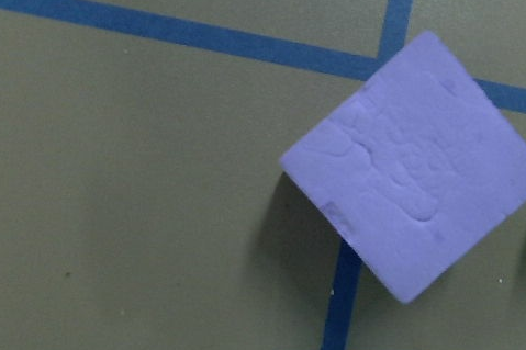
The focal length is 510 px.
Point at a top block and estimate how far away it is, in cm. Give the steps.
Location: (416, 166)
Endpoints: (339, 233), (490, 102)
Span in pixels = sqrt((490 - 339)^2 + (233 - 102)^2) = 200 px
Real span: about 6.0 cm
Distance = focal length * real span / span in pixels = 510 * 6.0 / 200 = 15.3 cm
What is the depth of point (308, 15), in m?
0.21
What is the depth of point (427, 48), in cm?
15.1
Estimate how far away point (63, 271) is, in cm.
20.3
